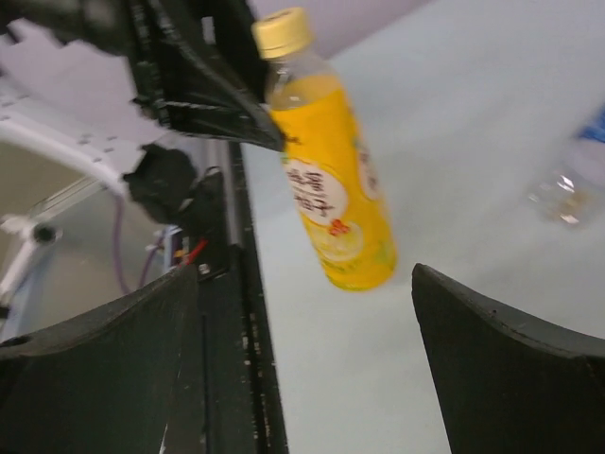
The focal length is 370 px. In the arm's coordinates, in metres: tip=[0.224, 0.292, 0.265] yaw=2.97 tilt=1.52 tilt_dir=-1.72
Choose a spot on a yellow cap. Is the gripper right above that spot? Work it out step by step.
Yellow cap: pixel (282, 33)
Going straight down, the gripper lands at: (417, 395)
Offset right in the image ≈ 0.002 m
Offset up in the image ≈ 0.130 m
Image right, in the arm's axes = (cos(yaw), sin(yaw)) = (cos(2.97), sin(2.97)) = (-0.985, 0.171)
Image up, in the arm's axes = (-sin(yaw), cos(yaw)) = (-0.171, -0.985)
Move = offset right * image right + offset up * image up = 0.002 * (-0.985, 0.171) + 0.130 * (-0.171, -0.985) = (-0.024, -0.128) m
Goal = tip + move = (0.224, 0.292) + (-0.024, -0.128) = (0.200, 0.164) m
Length of the move = sqrt((-0.024)^2 + (-0.128)^2) = 0.130 m
Lined up (within 0.02 m)? 0.130 >= 0.02, so no
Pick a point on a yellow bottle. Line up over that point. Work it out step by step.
Yellow bottle: pixel (331, 172)
Going straight down, the gripper lands at: (417, 395)
Offset right in the image ≈ -0.002 m
Offset up in the image ≈ 0.097 m
Image right, in the arm's axes = (cos(yaw), sin(yaw)) = (cos(2.97), sin(2.97)) = (-0.985, 0.171)
Image up, in the arm's axes = (-sin(yaw), cos(yaw)) = (-0.171, -0.985)
Move = offset right * image right + offset up * image up = -0.002 * (-0.985, 0.171) + 0.097 * (-0.171, -0.985) = (-0.015, -0.096) m
Goal = tip + move = (0.224, 0.292) + (-0.015, -0.096) = (0.209, 0.196) m
Length of the move = sqrt((-0.015)^2 + (-0.096)^2) = 0.097 m
Lined up already (within 0.02 m)? 0.097 >= 0.02, so no
